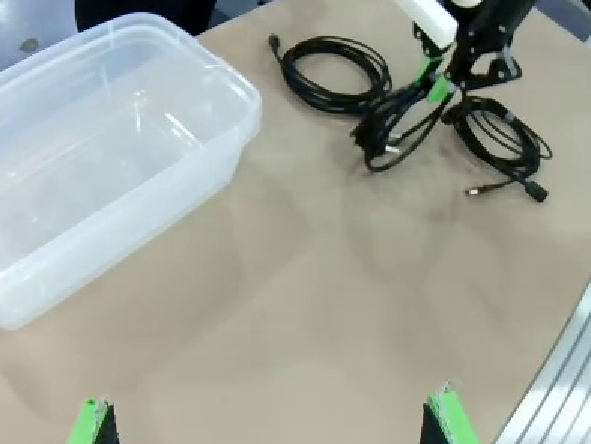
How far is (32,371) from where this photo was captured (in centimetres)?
43.1

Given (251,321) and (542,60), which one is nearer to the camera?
(251,321)

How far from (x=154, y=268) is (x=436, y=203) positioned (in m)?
0.33

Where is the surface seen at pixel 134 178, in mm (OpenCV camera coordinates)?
(-169, -48, 556)

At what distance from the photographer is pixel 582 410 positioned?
2.203 feet

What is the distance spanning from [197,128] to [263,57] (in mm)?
188

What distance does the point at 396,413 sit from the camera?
0.47m

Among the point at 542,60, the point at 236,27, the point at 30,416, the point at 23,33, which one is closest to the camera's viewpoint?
the point at 30,416

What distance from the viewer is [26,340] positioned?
444 mm

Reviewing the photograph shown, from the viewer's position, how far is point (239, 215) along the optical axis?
56.3 centimetres

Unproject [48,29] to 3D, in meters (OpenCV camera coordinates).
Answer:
(-1.010, -0.821, 2.013)

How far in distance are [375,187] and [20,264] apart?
39.6cm

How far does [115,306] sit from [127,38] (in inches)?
11.21

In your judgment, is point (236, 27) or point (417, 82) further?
point (236, 27)

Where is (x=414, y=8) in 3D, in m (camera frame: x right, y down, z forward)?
(0.090, -0.161, 0.383)

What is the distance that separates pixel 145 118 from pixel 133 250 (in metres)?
0.17

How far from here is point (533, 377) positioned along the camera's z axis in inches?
20.62

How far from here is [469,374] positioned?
0.51 m

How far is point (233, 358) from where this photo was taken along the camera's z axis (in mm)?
476

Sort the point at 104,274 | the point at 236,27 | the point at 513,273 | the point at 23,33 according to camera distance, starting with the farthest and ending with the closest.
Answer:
1. the point at 23,33
2. the point at 236,27
3. the point at 513,273
4. the point at 104,274

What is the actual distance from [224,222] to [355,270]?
143 millimetres

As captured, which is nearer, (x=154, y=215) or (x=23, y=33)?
(x=154, y=215)

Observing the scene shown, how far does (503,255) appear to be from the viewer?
1.986ft
